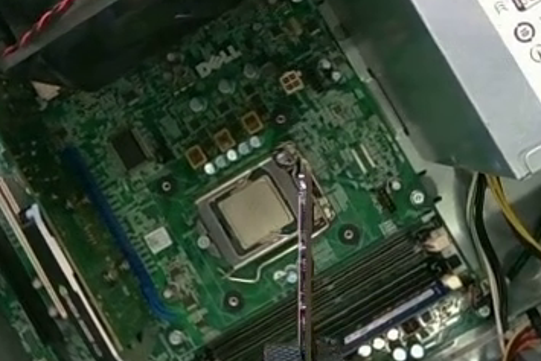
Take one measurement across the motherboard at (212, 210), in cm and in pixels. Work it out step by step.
Physical size ≈ 24.3 cm
Opposite edges: (10, 322), (384, 116)
Size in the image = √((384 − 10)² + (322 − 116)²) = 427 px
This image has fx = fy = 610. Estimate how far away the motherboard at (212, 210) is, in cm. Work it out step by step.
Distance = focal length × physical size / size in the image = 610 × 24.3 / 427 = 34.7 cm
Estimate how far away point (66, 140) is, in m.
0.345
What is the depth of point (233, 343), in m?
0.335
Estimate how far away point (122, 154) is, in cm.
34.2
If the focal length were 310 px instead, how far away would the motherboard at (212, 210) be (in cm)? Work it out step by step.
Distance = focal length × physical size / size in the image = 310 × 24.3 / 427 = 17.6 cm
